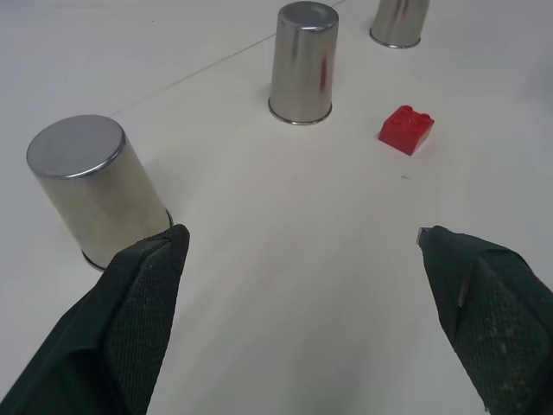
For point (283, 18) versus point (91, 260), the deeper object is point (283, 18).
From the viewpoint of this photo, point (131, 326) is 6.5 cm away.
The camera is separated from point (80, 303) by 6.5 cm.
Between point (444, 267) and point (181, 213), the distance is 18.8 cm.
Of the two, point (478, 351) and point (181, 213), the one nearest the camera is point (478, 351).
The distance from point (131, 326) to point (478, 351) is 7.1 cm.
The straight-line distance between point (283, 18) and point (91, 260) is 21.5 cm.
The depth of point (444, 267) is 8.4 cm.
